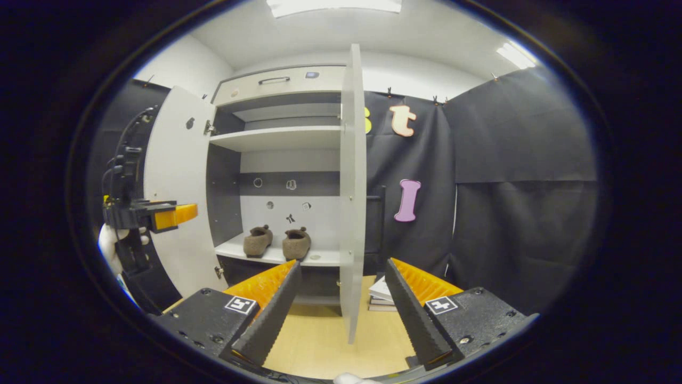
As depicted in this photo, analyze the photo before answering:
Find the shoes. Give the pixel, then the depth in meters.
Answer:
[295,247], 0.478 meters

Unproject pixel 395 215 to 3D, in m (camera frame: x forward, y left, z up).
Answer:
(1.067, -0.351, -0.147)

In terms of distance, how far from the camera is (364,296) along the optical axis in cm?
69.6

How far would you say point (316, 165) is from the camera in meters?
0.758

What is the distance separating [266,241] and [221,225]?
22.5 cm

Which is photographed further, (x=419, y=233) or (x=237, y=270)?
(x=419, y=233)

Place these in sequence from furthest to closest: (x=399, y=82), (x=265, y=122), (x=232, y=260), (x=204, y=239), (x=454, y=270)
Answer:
(x=399, y=82) > (x=454, y=270) > (x=265, y=122) > (x=232, y=260) > (x=204, y=239)

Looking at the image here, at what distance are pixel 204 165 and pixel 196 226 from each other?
0.769 ft

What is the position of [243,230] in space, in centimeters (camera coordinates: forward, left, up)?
(74.5, 49.8, -19.6)

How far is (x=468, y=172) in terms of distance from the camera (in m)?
0.897

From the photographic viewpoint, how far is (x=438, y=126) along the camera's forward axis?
40.94 inches

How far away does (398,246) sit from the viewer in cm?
107.3

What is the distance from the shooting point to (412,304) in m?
0.074

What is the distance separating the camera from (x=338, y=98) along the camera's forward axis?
512 millimetres

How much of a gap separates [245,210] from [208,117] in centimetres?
52.6

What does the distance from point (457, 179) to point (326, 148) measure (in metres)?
0.938

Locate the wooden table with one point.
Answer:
(319, 341)

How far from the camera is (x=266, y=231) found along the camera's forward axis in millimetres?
580

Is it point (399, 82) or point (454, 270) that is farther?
point (399, 82)
